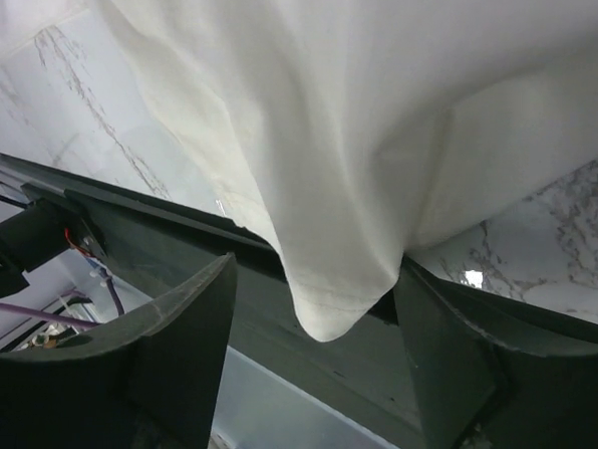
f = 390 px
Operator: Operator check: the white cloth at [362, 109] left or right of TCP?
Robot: Easy: right.
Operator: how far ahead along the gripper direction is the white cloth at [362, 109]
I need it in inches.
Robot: Approx. 0.4 in.
